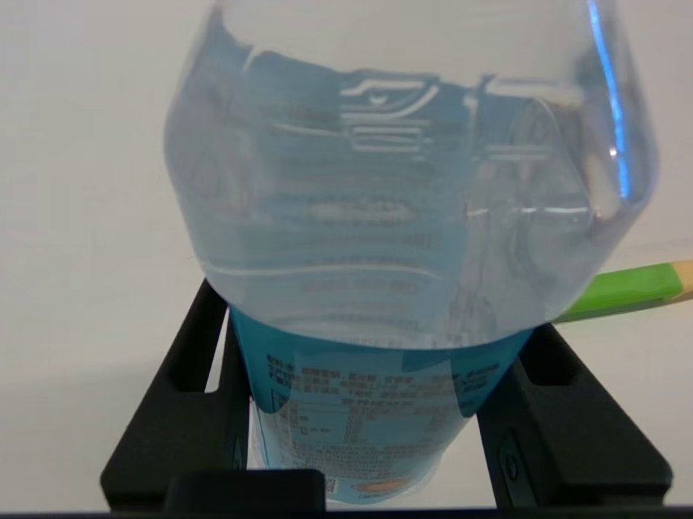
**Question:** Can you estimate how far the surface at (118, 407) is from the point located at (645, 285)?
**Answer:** 8.8 inches

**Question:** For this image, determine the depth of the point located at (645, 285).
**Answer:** 8.1 inches

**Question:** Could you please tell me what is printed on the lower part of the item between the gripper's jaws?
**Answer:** Small lines of text

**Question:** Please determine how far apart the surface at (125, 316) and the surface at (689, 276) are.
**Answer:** 9.6 inches

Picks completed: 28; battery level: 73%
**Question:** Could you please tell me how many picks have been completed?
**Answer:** 28 picks

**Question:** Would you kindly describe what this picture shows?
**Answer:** A black gripper is around a clear and blue plastic container with a printed label, with a green object lying on the white surface to the right.

